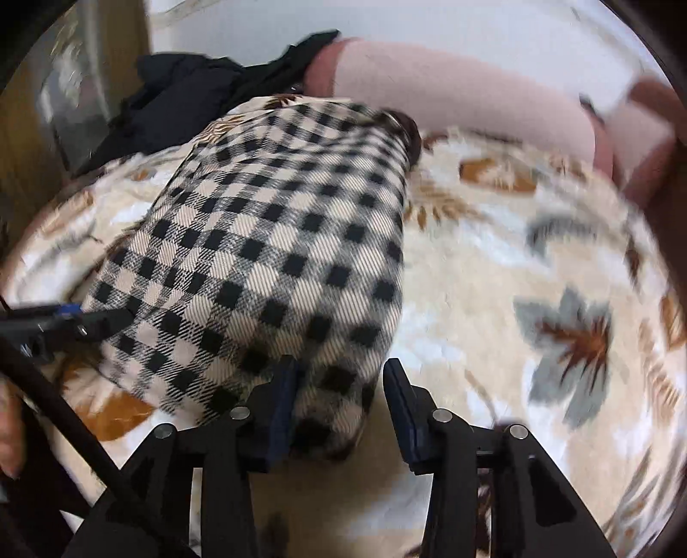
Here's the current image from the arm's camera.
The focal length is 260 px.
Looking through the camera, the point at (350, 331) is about 13 centimetres away.
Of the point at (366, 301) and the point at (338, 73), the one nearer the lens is the point at (366, 301).
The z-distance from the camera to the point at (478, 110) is 40 centimetres.
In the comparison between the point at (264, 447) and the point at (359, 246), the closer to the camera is the point at (264, 447).
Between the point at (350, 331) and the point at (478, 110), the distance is 57 centimetres.
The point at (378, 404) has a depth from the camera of 14 centimetres.
